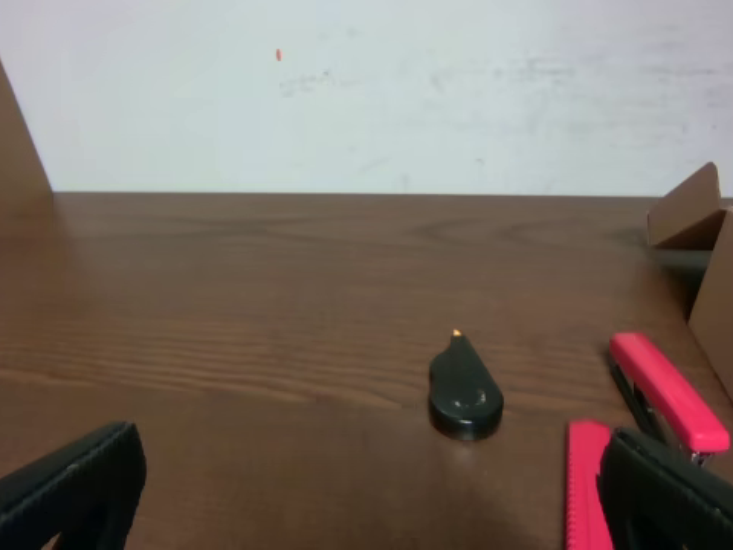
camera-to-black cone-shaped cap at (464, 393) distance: 31 centimeters
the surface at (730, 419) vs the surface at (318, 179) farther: the surface at (318, 179)
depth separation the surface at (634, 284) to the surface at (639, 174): 14 centimeters
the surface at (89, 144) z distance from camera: 65 centimeters
